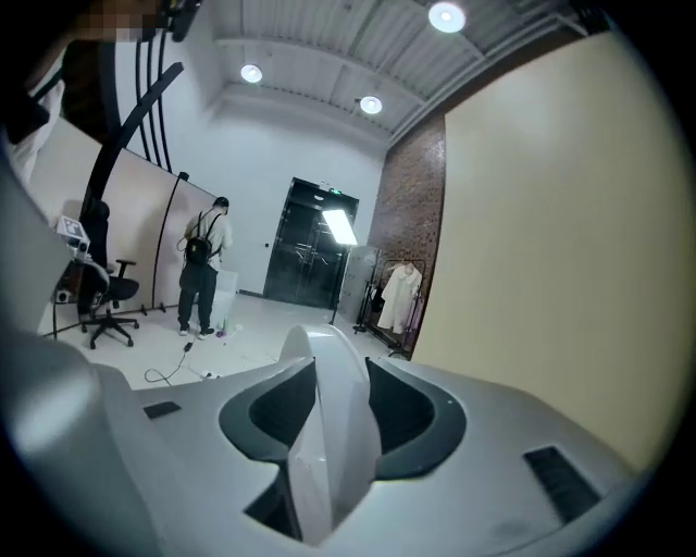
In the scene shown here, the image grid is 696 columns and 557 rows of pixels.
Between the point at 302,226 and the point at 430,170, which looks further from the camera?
the point at 302,226

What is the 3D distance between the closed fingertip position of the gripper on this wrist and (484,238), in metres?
0.41

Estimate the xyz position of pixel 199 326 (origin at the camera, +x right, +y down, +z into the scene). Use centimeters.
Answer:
(-179.8, 61.8, 161.8)

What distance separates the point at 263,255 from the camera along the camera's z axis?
12.461 ft

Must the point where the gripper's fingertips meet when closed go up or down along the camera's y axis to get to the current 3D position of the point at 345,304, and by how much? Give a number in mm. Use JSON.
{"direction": "down", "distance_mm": 609}

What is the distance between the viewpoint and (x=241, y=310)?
8.759 ft

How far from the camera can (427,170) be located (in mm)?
2603

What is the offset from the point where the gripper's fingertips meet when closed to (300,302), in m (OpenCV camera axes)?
(-1.138, 0.627, 4.158)

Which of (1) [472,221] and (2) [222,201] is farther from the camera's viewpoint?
(2) [222,201]

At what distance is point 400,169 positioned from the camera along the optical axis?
139.60 inches

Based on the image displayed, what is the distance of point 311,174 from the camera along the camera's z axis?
153.15 inches

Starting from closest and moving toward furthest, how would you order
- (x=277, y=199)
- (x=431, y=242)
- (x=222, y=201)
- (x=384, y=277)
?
(x=222, y=201), (x=431, y=242), (x=384, y=277), (x=277, y=199)

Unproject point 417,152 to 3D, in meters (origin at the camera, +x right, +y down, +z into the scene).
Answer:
(1.646, -2.803, 2.999)

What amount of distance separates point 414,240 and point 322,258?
8.046 ft

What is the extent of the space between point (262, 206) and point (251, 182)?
27.61 inches

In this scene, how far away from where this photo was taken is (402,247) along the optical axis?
296.0 centimetres

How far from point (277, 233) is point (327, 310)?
7.747 feet

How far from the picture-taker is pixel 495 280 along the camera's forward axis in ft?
0.88

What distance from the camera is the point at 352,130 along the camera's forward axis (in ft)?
13.10

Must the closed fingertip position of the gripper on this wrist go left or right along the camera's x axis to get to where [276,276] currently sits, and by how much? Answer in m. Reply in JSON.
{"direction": "left", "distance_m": 1.687}

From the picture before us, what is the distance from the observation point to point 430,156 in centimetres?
257.7

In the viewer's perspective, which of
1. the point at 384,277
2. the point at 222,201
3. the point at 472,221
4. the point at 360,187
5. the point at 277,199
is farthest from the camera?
the point at 360,187

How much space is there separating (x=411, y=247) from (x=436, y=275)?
255.6 centimetres

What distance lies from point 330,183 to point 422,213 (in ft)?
8.80

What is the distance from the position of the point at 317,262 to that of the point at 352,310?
1.60 m

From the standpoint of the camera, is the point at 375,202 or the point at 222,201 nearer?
the point at 222,201

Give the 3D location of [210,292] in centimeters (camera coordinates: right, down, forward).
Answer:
(-142.1, 15.7, 147.1)
